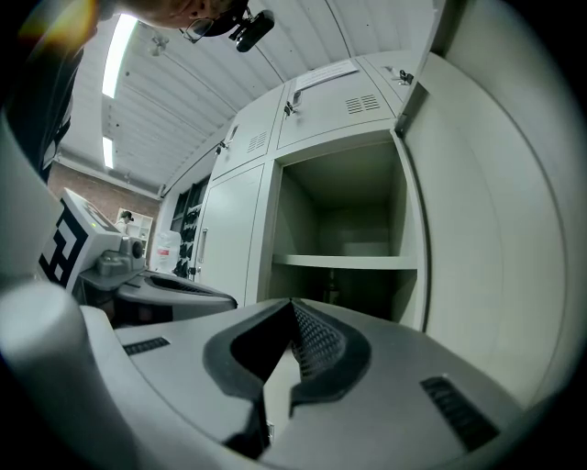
Query: Distance of the spot at pixel (377, 222) from camera < 900 mm?
Result: Yes
Query: Distance of the spot at pixel (182, 170) from camera < 1500 mm?
Result: No
Query: Distance of the spot at pixel (205, 274) from camera < 500 mm?
Result: Yes
Query: Distance of the spot at pixel (416, 218) from camera < 70 mm?
Result: No
Query: Distance of the spot at pixel (370, 268) from camera < 330 mm?
Result: Yes
Query: Distance of the spot at pixel (391, 184) from camera < 170 mm?
Result: No
